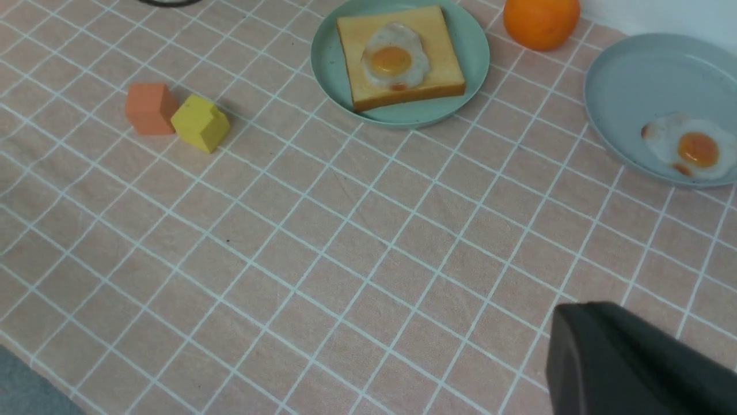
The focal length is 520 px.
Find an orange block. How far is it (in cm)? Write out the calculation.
Pixel: (152, 105)
Endpoints: (151, 83), (151, 135)
Size in the image = 135 − 83 = 52 px
True size ≈ 5.0 cm
Distance = focal length × true size / size in the image = 520 × 5.0 / 52 = 50.0 cm
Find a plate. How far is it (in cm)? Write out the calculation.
Pixel: (410, 116)
Endpoints: (311, 64), (489, 64)
Size in the image = 489 − 311 = 178 px
True size ≈ 18.7 cm
Distance = focal length × true size / size in the image = 520 × 18.7 / 178 = 54.6 cm
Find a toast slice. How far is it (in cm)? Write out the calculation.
Pixel: (444, 82)
Endpoints: (346, 65), (452, 47)
Size in the image = √((452 − 346)² + (65 − 47)²) = 108 px
True size ≈ 11.2 cm
Distance = focal length × true size / size in the image = 520 × 11.2 / 108 = 53.9 cm
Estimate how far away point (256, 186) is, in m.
0.500
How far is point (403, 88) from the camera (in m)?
0.524
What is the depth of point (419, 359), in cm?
42.4
